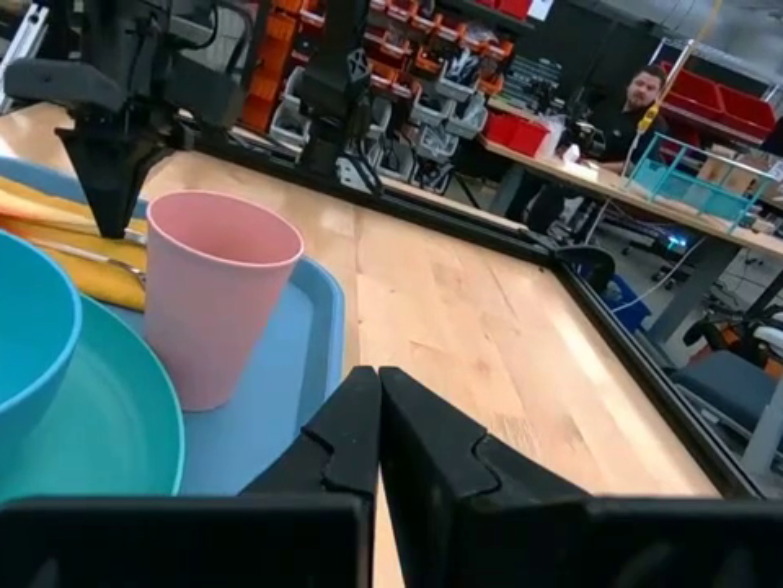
If the robot turns its camera a little to the left, does the cup move toward the middle of the view?
yes
If the robot grabbed at the view's centre and missed the yellow napkin at pixel (108, 283), which way should the next attempt move, right or left?
left
